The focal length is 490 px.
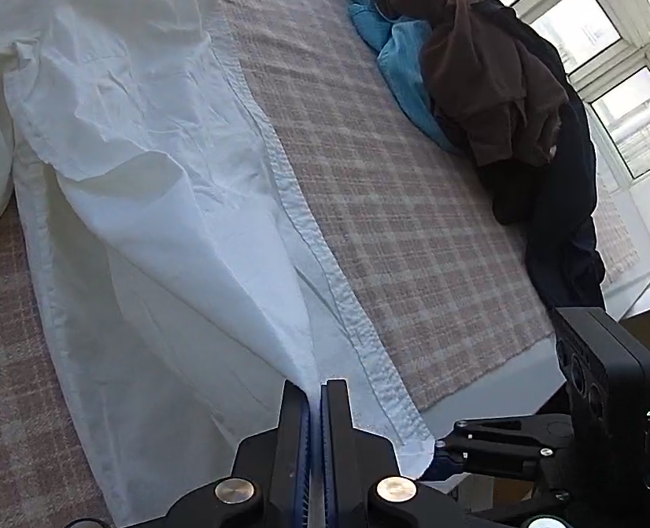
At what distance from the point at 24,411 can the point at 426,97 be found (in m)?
0.529

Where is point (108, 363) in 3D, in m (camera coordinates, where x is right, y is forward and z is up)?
(-0.114, 0.234, -0.053)

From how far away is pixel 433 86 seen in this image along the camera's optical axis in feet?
1.784

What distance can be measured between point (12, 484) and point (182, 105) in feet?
0.872

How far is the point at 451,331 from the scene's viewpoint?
43.5cm

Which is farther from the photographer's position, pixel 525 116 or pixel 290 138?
pixel 525 116

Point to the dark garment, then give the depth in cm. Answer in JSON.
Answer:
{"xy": [566, 205], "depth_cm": 60.3}

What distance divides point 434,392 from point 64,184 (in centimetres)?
31.4

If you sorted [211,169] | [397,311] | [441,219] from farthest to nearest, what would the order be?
[441,219], [397,311], [211,169]

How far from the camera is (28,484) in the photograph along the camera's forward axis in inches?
7.20

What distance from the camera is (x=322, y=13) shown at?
1.838ft

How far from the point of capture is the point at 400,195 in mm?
478

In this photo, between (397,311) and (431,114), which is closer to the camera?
(397,311)

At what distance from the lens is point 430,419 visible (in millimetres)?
370

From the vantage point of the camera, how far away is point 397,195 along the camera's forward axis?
1.554 ft

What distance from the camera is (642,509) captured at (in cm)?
17.3

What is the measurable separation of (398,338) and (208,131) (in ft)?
0.713

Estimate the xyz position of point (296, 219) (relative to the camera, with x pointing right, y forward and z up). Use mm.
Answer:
(-22, 368, 34)
